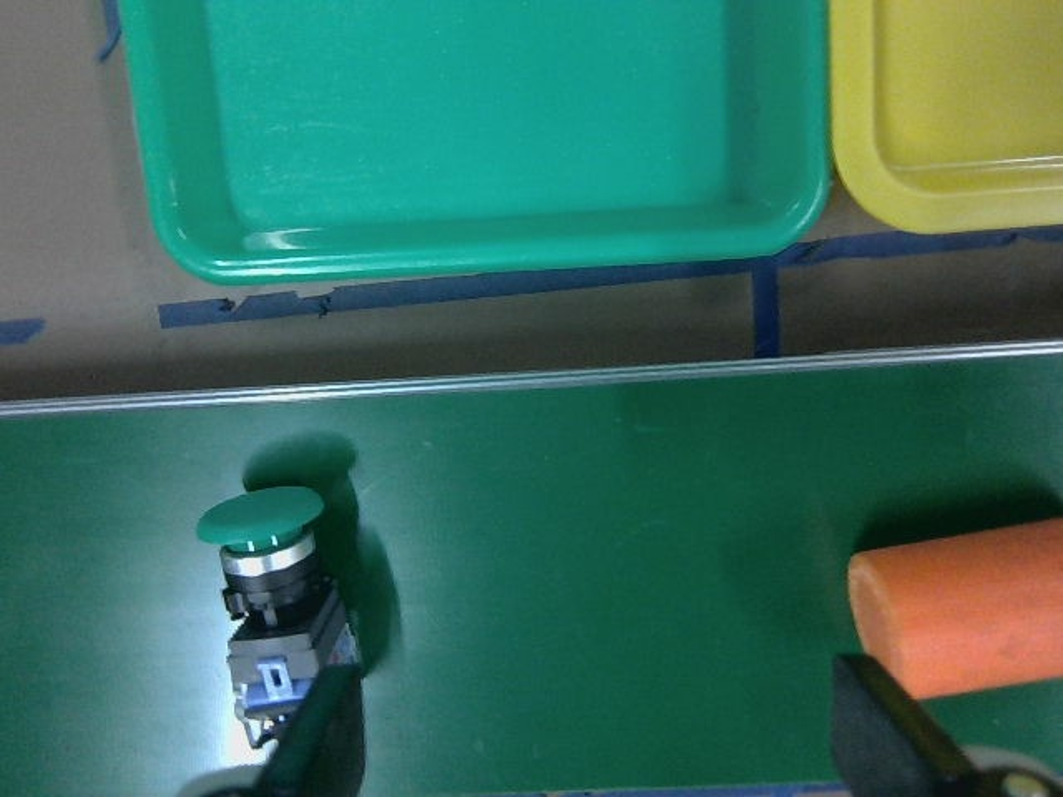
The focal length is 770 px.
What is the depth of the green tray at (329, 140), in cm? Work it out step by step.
Actual span ≈ 25.0 cm
Opposite edges: (140, 141), (826, 141)
Span in pixels = 826 - 140 = 686 px
Depth = focal length · actual span / span in pixels = 770 · 25.0 / 686 = 28.1 cm
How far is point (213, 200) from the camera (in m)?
0.300
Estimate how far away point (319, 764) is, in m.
0.116
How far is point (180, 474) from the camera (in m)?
0.262
